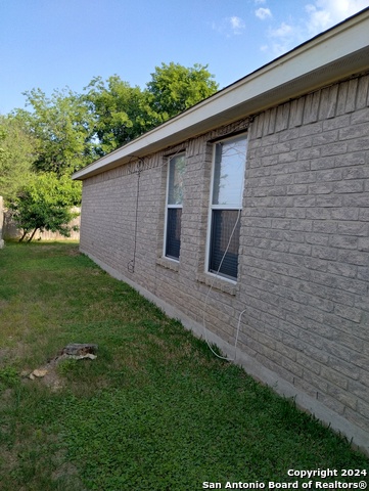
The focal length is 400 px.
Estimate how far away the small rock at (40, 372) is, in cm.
341.0
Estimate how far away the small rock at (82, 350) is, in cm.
400.4
